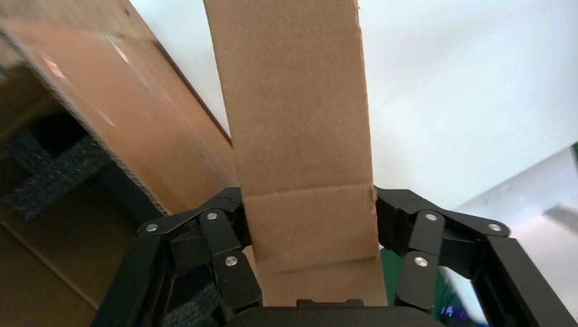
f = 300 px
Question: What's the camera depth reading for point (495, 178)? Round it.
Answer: 44 cm

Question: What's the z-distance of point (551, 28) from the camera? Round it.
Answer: 37 cm

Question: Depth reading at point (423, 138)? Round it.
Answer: 42 cm

